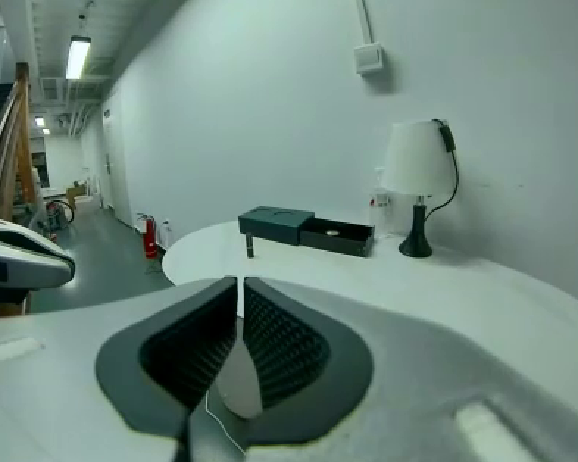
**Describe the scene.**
A gripper with dark, textured fingers points toward a white table with a curved edge beside a pale wall. On the table are a dark green box with its black tray pulled out, a small dark cylinder, a clear bottle and a lamp with a white shade. To the left, a long corridor with ceiling lights holds a red fire extinguisher and part of a bicycle or similar wheel.

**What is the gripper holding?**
Nothing

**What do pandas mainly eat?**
Bamboo

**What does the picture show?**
A robot gripper's view of a white table with a lamp and an open dark box, next to a long corridor.

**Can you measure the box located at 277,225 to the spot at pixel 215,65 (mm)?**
~974 mm

